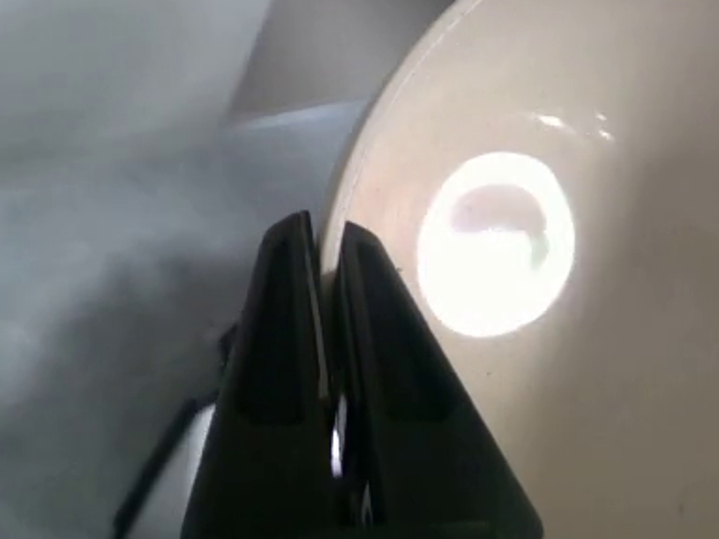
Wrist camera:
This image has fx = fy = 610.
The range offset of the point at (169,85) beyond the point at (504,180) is 9 in.
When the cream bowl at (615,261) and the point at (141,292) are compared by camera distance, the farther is the point at (141,292).
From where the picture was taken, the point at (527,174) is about 7 in away.
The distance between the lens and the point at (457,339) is 7 in.
